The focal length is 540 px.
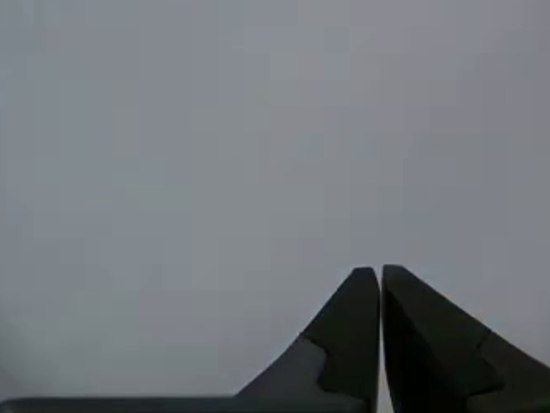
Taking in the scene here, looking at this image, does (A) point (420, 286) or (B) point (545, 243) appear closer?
(A) point (420, 286)

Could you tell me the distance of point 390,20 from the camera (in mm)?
180

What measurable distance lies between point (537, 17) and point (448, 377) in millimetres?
178

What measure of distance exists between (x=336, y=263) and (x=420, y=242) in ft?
0.091

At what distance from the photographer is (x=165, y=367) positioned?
0.456 feet

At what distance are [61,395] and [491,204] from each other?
133 mm

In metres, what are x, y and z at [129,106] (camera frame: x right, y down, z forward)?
(-0.041, -0.029, 0.157)

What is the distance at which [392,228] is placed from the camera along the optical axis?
0.522ft

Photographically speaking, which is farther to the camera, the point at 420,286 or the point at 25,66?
the point at 25,66

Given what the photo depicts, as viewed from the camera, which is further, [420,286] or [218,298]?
[218,298]

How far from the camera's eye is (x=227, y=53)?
0.167 m

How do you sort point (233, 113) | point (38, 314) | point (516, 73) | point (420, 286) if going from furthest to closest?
point (516, 73) → point (233, 113) → point (38, 314) → point (420, 286)

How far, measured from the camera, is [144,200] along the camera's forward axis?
15.1 cm

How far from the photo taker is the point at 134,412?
37 millimetres

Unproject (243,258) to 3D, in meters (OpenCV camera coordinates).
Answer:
(-0.008, 0.014, 0.150)

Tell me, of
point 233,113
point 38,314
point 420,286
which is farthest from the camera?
point 233,113

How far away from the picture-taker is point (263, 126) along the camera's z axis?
16.2cm

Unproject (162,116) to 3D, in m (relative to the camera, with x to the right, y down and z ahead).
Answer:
(-0.032, -0.026, 0.158)

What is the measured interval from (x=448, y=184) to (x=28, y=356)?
0.126 m

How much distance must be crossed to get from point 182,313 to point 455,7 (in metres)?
0.141

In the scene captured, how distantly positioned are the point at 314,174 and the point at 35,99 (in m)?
0.080

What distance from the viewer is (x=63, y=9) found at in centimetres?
16.2

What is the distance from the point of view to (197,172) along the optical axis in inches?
6.10
